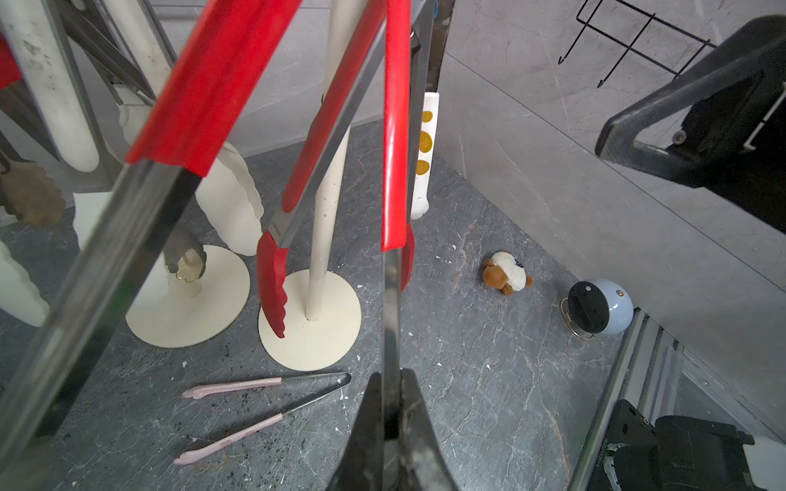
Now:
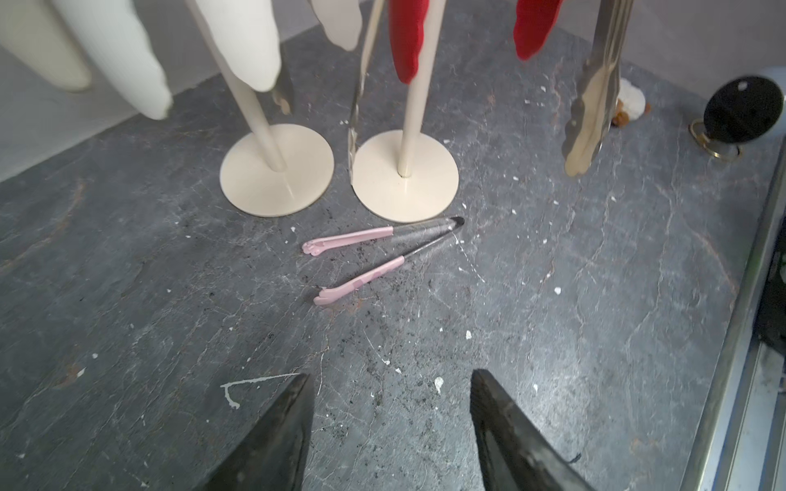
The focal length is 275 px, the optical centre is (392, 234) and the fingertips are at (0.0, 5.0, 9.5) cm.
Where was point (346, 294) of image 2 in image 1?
[211, 453]
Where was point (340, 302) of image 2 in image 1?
[204, 460]
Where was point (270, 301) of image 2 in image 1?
[130, 451]
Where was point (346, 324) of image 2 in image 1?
[203, 487]
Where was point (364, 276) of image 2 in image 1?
[235, 436]
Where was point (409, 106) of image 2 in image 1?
[313, 262]
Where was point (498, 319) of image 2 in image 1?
out of view
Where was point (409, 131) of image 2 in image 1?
[314, 284]
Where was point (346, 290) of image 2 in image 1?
[212, 450]
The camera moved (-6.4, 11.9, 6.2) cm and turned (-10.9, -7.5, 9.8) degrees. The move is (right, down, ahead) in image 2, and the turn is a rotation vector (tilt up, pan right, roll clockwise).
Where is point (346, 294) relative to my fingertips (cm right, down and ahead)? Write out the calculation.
In image 1: (211, 453)
Lens distortion: small, but non-square pixels can throw off triangulation
Depth by eye ≈ 27.2 cm
Right of the camera ≈ -4.6 cm
Down from the camera ≈ 5.5 cm
From the fingertips = (right, down, depth) − fingertips = (-4.6, 5.5, 27.2) − (0.0, 5.0, 9.5) = (-4.6, 0.5, 17.7) cm
Would the fingertips close on that exact spot? no
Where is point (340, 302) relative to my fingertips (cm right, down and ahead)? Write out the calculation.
In image 1: (204, 460)
Lens distortion: small, but non-square pixels can throw off triangulation
Depth by eye ≈ 28.2 cm
Right of the camera ≈ -5.3 cm
Down from the camera ≈ 6.5 cm
From the fingertips = (right, down, depth) − fingertips = (-5.3, 6.5, 28.2) − (0.0, 5.0, 9.5) = (-5.3, 1.5, 18.7) cm
Would the fingertips close on that exact spot? no
